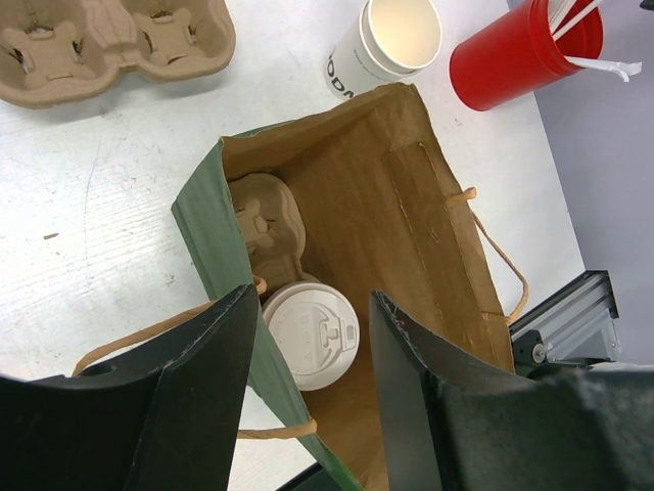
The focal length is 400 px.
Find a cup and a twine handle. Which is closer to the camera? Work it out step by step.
Cup: pixel (393, 40), depth ≈ 39.5 cm
Twine handle: pixel (460, 198), depth ≈ 22.5 cm
Depths: 22.5 < 39.5
Closer to the camera: twine handle
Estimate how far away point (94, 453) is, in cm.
5.3
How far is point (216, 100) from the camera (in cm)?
43.5
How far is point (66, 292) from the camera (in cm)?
37.1
